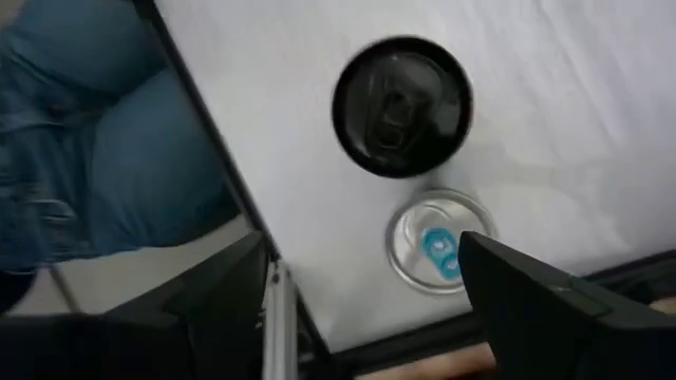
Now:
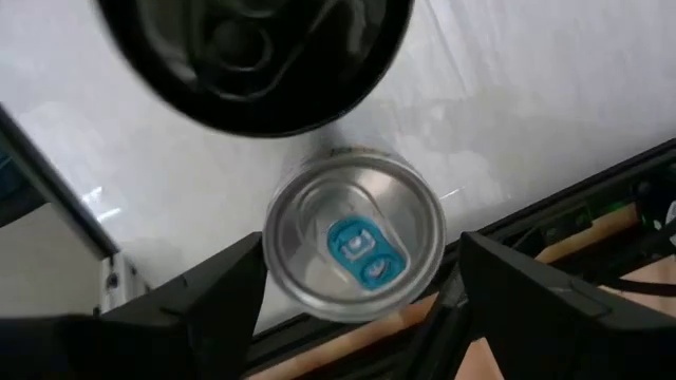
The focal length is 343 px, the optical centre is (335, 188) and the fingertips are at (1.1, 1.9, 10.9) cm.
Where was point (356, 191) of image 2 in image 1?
[442, 214]
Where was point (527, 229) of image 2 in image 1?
[628, 279]
